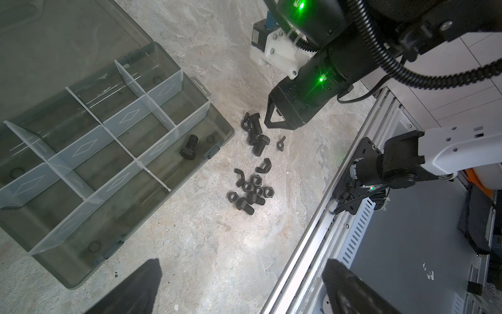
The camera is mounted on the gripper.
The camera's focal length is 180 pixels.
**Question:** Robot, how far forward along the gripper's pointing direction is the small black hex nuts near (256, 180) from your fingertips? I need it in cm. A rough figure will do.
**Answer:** 24cm.

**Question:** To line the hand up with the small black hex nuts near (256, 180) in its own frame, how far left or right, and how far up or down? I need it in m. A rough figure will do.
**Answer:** Right by 0.03m, down by 0.10m.

